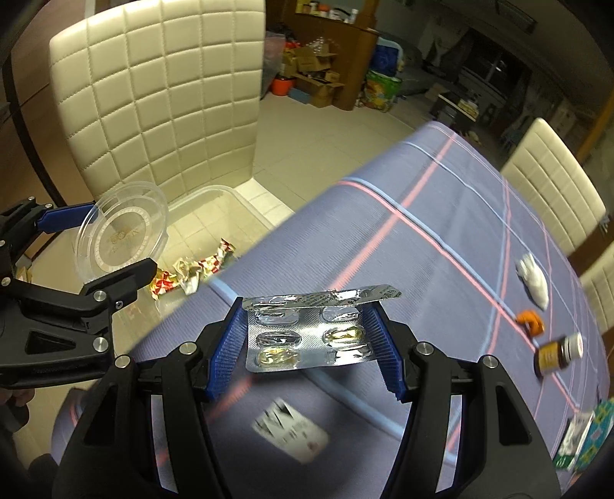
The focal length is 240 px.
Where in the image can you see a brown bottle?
[557,355]

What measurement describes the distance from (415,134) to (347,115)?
1.90 meters

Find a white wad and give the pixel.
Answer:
[533, 278]

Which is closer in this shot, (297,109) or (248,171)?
(248,171)

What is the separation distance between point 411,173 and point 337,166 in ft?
4.22

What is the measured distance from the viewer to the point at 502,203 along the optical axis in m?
0.31

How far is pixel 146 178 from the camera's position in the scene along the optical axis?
1.207 ft

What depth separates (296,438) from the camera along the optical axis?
0.11 meters

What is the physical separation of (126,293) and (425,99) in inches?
178.55

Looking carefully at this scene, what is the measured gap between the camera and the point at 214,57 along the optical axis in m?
0.29

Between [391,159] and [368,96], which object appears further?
[368,96]

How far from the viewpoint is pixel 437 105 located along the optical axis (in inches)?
93.88

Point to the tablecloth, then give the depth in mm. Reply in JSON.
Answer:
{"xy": [441, 238], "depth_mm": 218}

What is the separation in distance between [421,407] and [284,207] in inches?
23.21

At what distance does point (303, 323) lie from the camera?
4.47 inches

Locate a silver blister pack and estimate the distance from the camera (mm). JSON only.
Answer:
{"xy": [311, 334], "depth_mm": 110}

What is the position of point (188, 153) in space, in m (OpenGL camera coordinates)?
(-0.239, 0.188, -0.413)

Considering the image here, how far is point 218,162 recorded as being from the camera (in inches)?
19.51

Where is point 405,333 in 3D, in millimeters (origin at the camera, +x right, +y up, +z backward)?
(38, -34, -81)

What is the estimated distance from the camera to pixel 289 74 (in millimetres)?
1759

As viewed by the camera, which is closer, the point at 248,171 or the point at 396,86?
the point at 248,171
